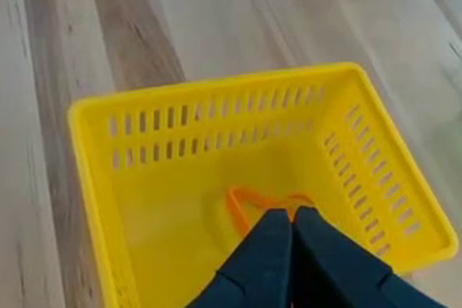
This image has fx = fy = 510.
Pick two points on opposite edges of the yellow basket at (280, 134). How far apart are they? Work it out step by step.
Real size: about 15.0 cm
Opposite edges: (89, 222), (413, 158)
Apparent size = sqrt((413 - 89)^2 + (222 - 158)^2) = 330 px
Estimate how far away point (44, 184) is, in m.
0.260
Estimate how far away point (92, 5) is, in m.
0.334
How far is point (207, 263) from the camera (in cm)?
25.3
